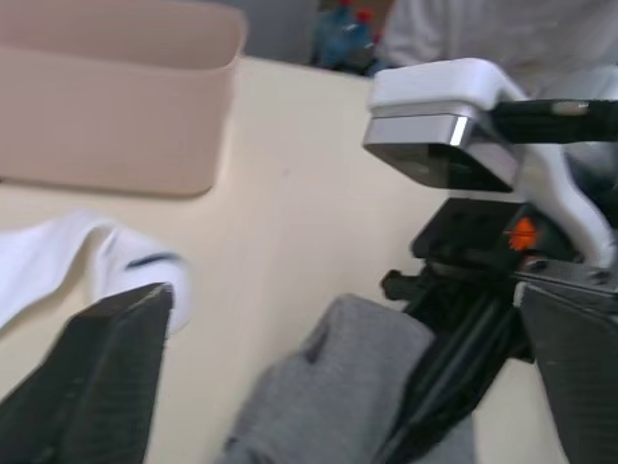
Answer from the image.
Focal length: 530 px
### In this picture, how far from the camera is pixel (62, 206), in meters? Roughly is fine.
It's about 0.35 m away.

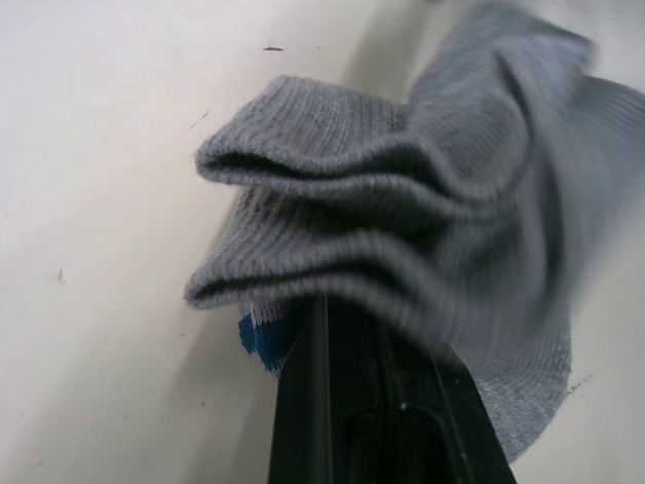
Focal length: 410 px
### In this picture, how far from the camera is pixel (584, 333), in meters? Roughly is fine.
It's about 0.10 m away.

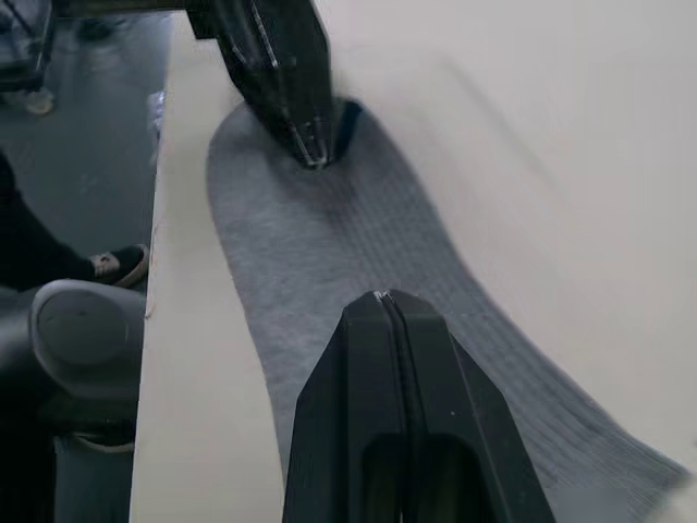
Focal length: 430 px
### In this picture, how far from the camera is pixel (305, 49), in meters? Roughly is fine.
It's about 0.13 m away.

